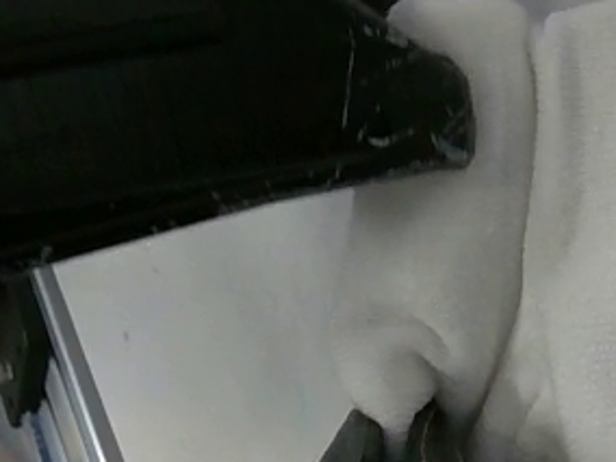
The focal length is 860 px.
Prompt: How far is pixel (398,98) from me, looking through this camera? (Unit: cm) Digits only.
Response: 11

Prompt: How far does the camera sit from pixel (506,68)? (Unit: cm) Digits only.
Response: 13

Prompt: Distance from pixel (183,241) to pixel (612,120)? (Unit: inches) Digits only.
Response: 7

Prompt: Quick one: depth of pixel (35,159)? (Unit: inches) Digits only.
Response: 5

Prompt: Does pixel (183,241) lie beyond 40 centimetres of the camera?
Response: No

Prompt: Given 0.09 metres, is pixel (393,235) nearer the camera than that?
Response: No

